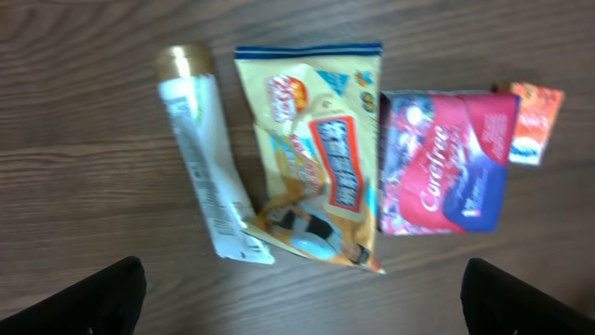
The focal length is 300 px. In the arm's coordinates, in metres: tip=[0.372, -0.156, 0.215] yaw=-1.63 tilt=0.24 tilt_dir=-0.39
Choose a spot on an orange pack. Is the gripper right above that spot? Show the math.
Orange pack: at (542, 99)
Going straight down, the gripper lands at: (280, 157)
Gap right in the picture ~ 0.249 m
Gap up in the picture ~ 0.057 m
Picture right, in the arm's axes = (cos(yaw), sin(yaw)) = (cos(-1.63), sin(-1.63)) = (-0.059, -0.998)
Picture up, in the arm's axes = (-sin(yaw), cos(yaw)) = (0.998, -0.059)
Move = gap right * picture right + gap up * picture up = 0.249 * (-0.059, -0.998) + 0.057 * (0.998, -0.059) = (0.042, -0.252) m
Goal = tip + move = (0.372, -0.156) + (0.042, -0.252) = (0.414, -0.408) m
Length of the move = sqrt(0.042**2 + (-0.252)**2) = 0.255 m
Lined up (within 0.02 m)? 0.255 >= 0.02, so no
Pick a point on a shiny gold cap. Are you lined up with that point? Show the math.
Shiny gold cap: at (182, 60)
Going straight down, the gripper lands at: (280, 157)
Gap right in the picture ~ -0.079 m
Gap up in the picture ~ 0.083 m
Picture right, in the arm's axes = (cos(yaw), sin(yaw)) = (cos(-1.63), sin(-1.63)) = (-0.059, -0.998)
Picture up, in the arm's axes = (-sin(yaw), cos(yaw)) = (0.998, -0.059)
Move = gap right * picture right + gap up * picture up = -0.079 * (-0.059, -0.998) + 0.083 * (0.998, -0.059) = (0.087, 0.074) m
Goal = tip + move = (0.372, -0.156) + (0.087, 0.074) = (0.459, -0.082) m
Length of the move = sqrt(0.087**2 + 0.074**2) = 0.114 m
Lined up (within 0.02 m)? 0.114 >= 0.02, so no
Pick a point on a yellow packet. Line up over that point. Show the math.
Yellow packet: at (310, 85)
Going straight down, the gripper lands at: (280, 157)
Gap right in the picture ~ 0.025 m
Gap up in the picture ~ 0.066 m
Picture right, in the arm's axes = (cos(yaw), sin(yaw)) = (cos(-1.63), sin(-1.63)) = (-0.059, -0.998)
Picture up, in the arm's axes = (-sin(yaw), cos(yaw)) = (0.998, -0.059)
Move = gap right * picture right + gap up * picture up = 0.025 * (-0.059, -0.998) + 0.066 * (0.998, -0.059) = (0.064, -0.029) m
Goal = tip + move = (0.372, -0.156) + (0.064, -0.029) = (0.436, -0.185) m
Length of the move = sqrt(0.064**2 + (-0.029)**2) = 0.070 m
Lined up before moving (within 0.02 m)? 0.070 >= 0.02, so no
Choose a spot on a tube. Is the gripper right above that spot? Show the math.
Tube: at (189, 92)
Going straight down, the gripper lands at: (280, 157)
Gap right in the picture ~ -0.075 m
Gap up in the picture ~ 0.059 m
Picture right, in the arm's axes = (cos(yaw), sin(yaw)) = (cos(-1.63), sin(-1.63)) = (-0.059, -0.998)
Picture up, in the arm's axes = (-sin(yaw), cos(yaw)) = (0.998, -0.059)
Move = gap right * picture right + gap up * picture up = -0.075 * (-0.059, -0.998) + 0.059 * (0.998, -0.059) = (0.063, 0.071) m
Goal = tip + move = (0.372, -0.156) + (0.063, 0.071) = (0.435, -0.085) m
Length of the move = sqrt(0.063**2 + 0.071**2) = 0.095 m
Lined up (within 0.02 m)? 0.095 >= 0.02, so no
